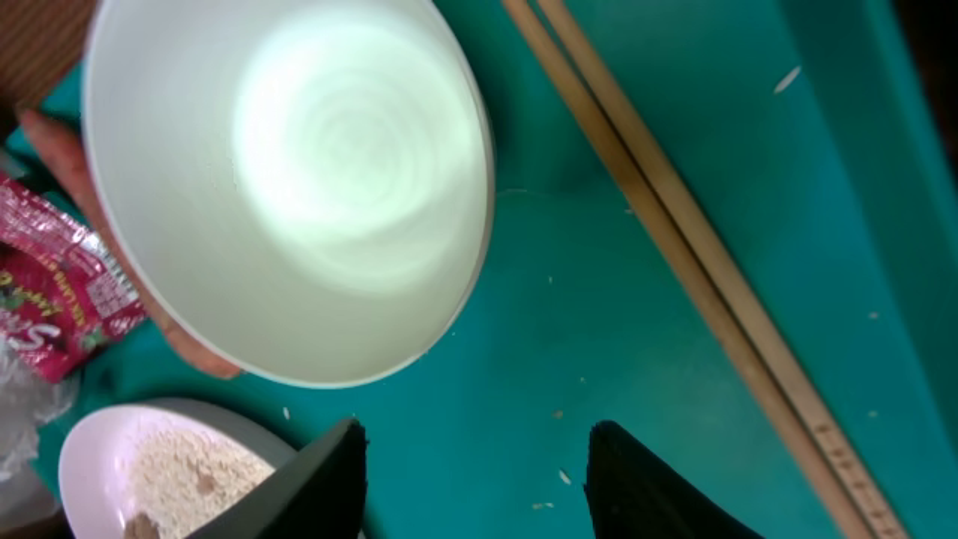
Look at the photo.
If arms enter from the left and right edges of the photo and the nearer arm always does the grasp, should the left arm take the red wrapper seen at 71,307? Yes.
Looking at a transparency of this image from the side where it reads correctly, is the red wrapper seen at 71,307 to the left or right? Left.
